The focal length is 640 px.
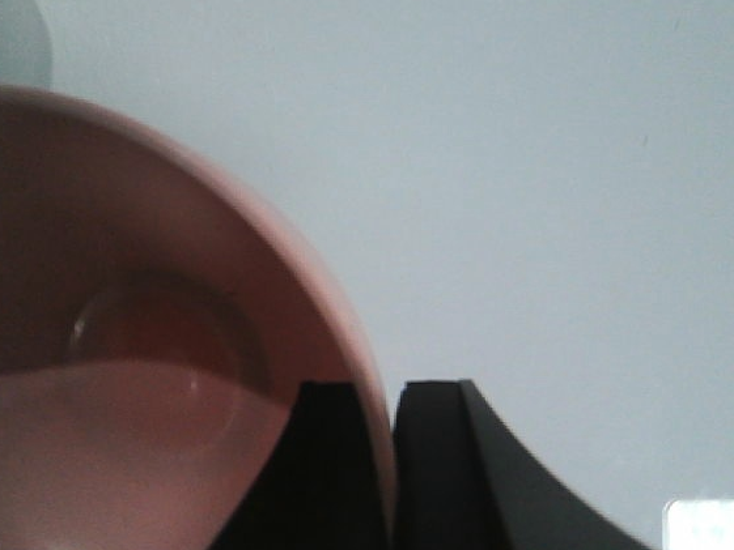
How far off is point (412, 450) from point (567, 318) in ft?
0.909

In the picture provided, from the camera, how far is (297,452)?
9.0cm

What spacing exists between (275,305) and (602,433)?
0.251 metres

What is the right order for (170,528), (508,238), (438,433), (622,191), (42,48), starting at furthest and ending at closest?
(622,191) > (508,238) > (42,48) > (170,528) > (438,433)

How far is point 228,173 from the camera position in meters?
0.309

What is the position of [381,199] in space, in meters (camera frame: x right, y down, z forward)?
(0.007, -0.039, 0.331)

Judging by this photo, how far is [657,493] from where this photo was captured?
13.83 inches

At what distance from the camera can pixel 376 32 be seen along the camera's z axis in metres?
0.342

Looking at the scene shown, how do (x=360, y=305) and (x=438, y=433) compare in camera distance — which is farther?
(x=360, y=305)

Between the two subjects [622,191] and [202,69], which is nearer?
[202,69]

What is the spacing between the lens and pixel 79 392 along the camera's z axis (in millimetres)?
161

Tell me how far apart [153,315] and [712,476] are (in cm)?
33.3

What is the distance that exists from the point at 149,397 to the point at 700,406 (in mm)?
319

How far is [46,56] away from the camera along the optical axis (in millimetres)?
297

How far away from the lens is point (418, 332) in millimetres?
327

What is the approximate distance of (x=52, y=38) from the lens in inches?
11.76

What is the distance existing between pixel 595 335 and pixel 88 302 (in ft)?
0.906

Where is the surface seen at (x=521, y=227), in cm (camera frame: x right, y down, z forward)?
(8.4, -2.6, 35.0)

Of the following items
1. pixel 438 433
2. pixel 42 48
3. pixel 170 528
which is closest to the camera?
pixel 438 433

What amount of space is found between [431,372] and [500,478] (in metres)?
0.248

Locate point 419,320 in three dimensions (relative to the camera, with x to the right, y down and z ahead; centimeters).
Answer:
(2.7, 2.3, 32.8)

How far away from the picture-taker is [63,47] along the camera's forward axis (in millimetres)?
299
